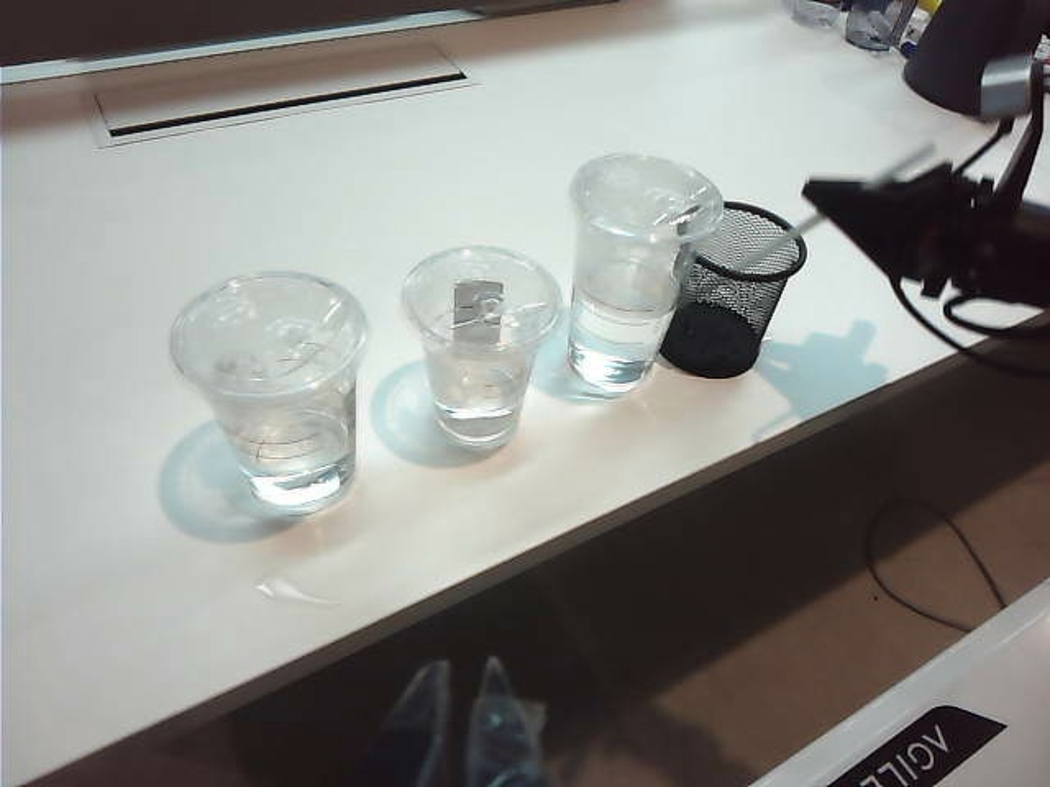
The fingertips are 30 centimetres off the table.
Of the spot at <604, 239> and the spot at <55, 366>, the spot at <55, 366> is lower.
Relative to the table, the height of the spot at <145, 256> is 0 centimetres.
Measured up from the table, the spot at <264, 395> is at 12 centimetres.
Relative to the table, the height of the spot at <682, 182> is 15 centimetres.
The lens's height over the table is 40 centimetres.
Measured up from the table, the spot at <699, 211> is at 15 centimetres.
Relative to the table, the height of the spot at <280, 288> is 13 centimetres.
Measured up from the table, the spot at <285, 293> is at 13 centimetres.
